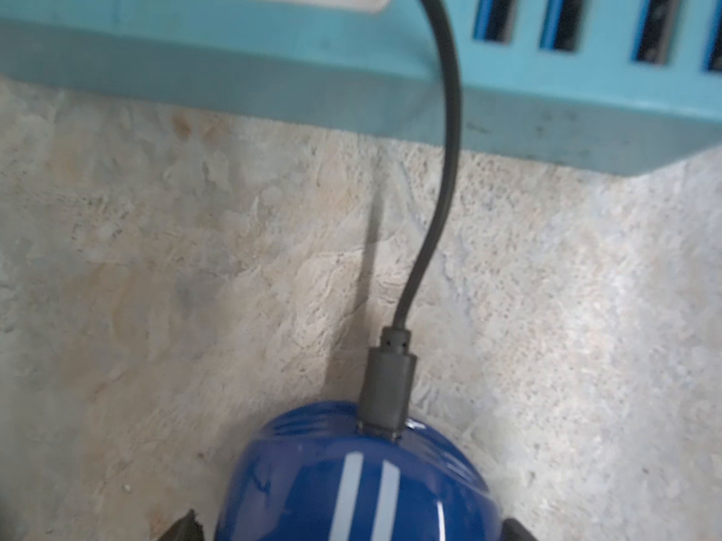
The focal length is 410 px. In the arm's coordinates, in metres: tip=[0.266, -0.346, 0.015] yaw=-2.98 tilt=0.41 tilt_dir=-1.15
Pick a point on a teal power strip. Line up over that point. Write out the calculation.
Teal power strip: pixel (648, 36)
Spot straight below the gripper: (349, 533)
Gap right in the picture: about 0.047 m
Gap up in the picture: about 0.090 m
Picture right, in the arm's axes = (cos(yaw), sin(yaw)) = (cos(-2.98), sin(-2.98)) = (-0.987, -0.161)
Picture up, in the arm's axes = (-sin(yaw), cos(yaw)) = (0.161, -0.987)
Move = gap right * picture right + gap up * picture up = 0.047 * (-0.987, -0.161) + 0.090 * (0.161, -0.987) = (-0.032, -0.096) m
Goal = tip + move = (0.266, -0.346) + (-0.032, -0.096) = (0.234, -0.442) m
Distance to move = sqrt((-0.032)^2 + (-0.096)^2) = 0.101 m
Already lined up (within 0.02 m)? 0.101 >= 0.02, so no
